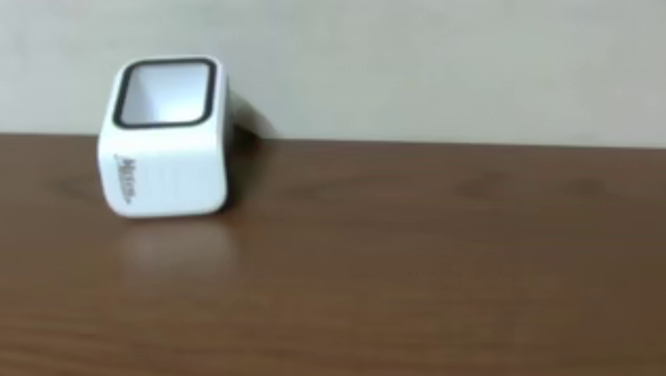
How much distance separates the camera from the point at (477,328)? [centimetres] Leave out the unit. 38.3
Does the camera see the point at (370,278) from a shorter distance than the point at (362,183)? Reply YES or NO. YES
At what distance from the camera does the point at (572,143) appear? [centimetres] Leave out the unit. 59.6
